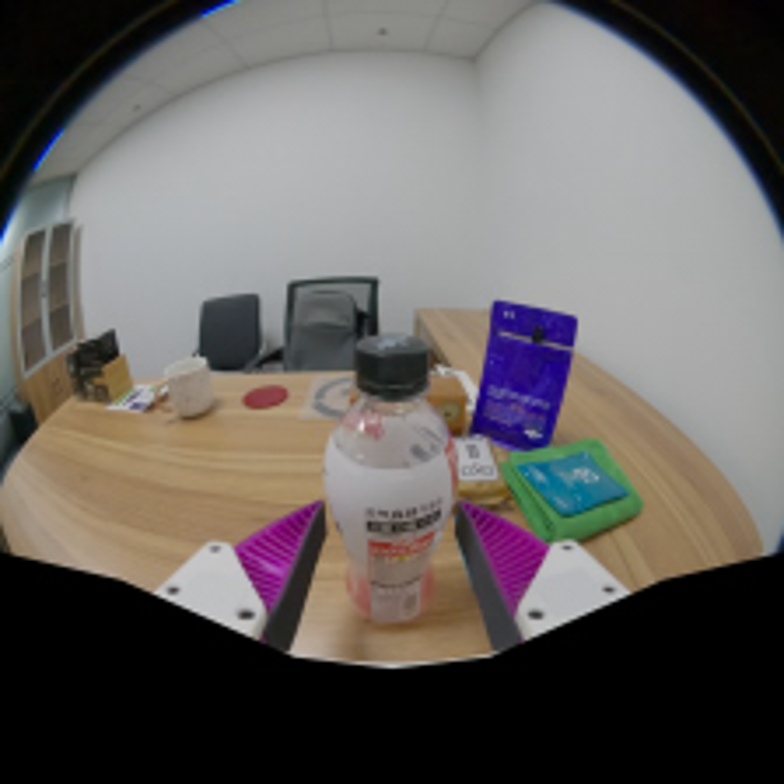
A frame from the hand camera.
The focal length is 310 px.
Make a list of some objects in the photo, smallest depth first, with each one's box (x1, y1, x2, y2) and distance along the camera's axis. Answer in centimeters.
- plastic bottle: [326, 336, 458, 623]; 12.0 cm
- green cloth: [500, 438, 644, 542]; 27.8 cm
- teal packet: [518, 452, 626, 518]; 28.1 cm
- yellow snack package: [455, 434, 511, 508]; 29.9 cm
- purple pouch: [472, 301, 578, 452]; 37.1 cm
- brown cardboard box: [350, 374, 469, 434]; 38.7 cm
- white mug: [164, 357, 214, 416]; 43.7 cm
- red coaster: [242, 385, 287, 410]; 54.2 cm
- black office chair: [262, 276, 378, 371]; 117.6 cm
- black office chair: [196, 294, 262, 371]; 139.5 cm

